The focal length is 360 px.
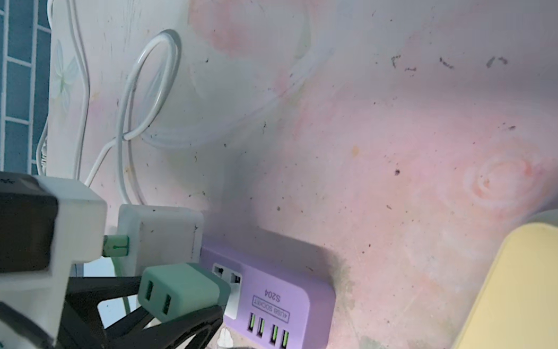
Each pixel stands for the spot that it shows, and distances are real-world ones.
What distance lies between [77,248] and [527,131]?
0.213 metres

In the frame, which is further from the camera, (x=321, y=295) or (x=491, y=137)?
(x=321, y=295)

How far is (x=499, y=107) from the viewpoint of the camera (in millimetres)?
196

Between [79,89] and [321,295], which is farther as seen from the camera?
[79,89]

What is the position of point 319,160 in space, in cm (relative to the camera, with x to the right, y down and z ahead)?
(2.9, -0.7, 26.2)

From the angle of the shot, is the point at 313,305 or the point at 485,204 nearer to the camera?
the point at 485,204

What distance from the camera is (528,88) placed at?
0.621 ft

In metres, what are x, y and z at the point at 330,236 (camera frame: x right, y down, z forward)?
(0.036, 0.042, 0.248)

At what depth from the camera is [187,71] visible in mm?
378

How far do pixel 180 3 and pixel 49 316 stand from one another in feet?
1.096

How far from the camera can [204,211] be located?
1.107 ft

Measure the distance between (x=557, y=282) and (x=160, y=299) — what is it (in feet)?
0.605

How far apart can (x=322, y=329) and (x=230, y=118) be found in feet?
0.616

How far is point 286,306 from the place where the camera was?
0.735 ft

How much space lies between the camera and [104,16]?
0.505m

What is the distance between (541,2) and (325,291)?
7.17 inches

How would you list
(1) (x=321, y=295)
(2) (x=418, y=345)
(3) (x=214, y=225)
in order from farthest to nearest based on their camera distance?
1. (3) (x=214, y=225)
2. (1) (x=321, y=295)
3. (2) (x=418, y=345)

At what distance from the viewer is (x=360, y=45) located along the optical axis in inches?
10.00

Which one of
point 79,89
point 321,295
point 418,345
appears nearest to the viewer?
point 418,345

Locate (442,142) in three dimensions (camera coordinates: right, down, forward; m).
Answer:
(0.093, -0.015, 0.211)

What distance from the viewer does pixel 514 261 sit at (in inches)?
6.02

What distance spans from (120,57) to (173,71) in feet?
0.398

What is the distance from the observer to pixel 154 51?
1.381 ft
